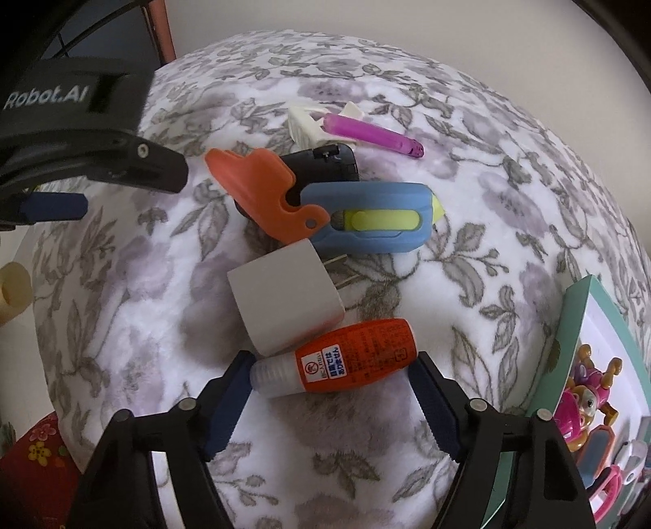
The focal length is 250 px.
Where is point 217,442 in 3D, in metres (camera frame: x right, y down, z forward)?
(-0.037, 0.052, 0.065)

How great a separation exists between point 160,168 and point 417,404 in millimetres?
157

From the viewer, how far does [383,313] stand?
12.8 centimetres

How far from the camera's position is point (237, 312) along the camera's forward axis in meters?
0.128

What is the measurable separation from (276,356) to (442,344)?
85mm

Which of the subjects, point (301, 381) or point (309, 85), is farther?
point (309, 85)

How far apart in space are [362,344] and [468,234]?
0.107 meters

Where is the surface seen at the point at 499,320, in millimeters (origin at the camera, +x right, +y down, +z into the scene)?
(103, 20, 126)

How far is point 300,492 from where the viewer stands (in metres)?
0.094

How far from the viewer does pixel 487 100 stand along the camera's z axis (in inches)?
9.00

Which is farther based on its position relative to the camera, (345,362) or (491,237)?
(491,237)

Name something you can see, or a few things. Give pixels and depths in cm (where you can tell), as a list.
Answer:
- magenta pen (374, 136): 14.7 cm
- orange clip (260, 191): 11.1 cm
- orange glue bottle (358, 354): 10.2 cm
- white charger cube (281, 296): 10.5 cm
- black toy car (322, 161): 12.6 cm
- teal-framed toy box (577, 325)

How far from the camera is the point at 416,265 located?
138 millimetres

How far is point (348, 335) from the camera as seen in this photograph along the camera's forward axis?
0.347ft

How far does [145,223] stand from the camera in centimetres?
15.0

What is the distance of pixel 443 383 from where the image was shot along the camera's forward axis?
8.3 cm

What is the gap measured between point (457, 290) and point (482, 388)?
5.9 cm
